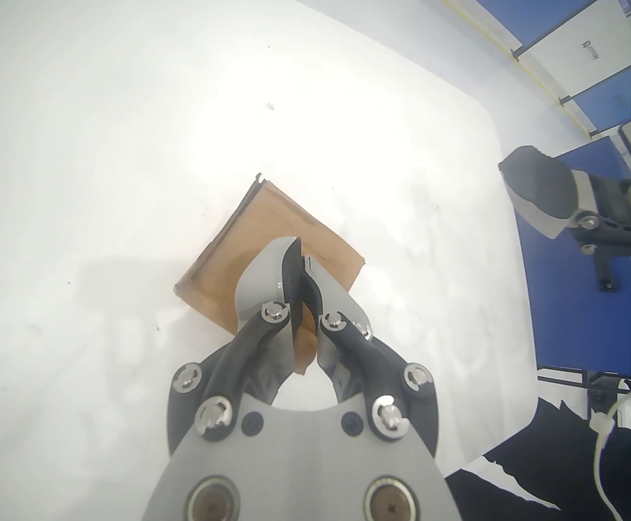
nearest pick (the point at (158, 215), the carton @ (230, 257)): the carton @ (230, 257)
